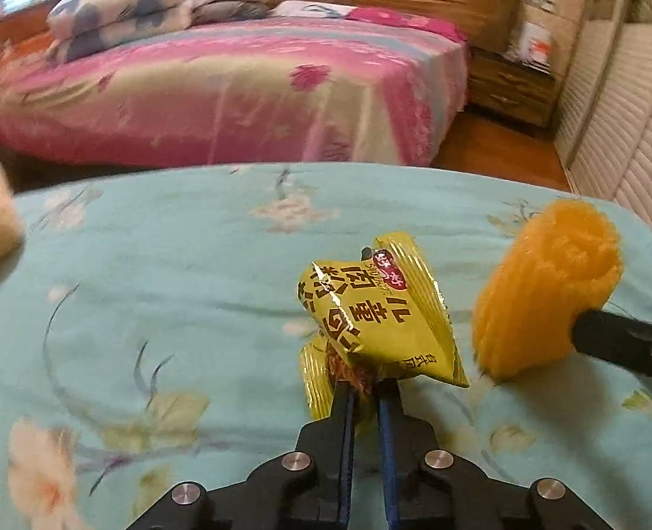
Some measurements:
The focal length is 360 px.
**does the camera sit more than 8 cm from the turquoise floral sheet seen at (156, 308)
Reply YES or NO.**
YES

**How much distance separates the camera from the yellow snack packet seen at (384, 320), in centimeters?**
10.8 cm

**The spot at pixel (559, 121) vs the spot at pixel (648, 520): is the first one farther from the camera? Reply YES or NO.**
YES

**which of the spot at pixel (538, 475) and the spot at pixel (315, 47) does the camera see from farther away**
The spot at pixel (315, 47)

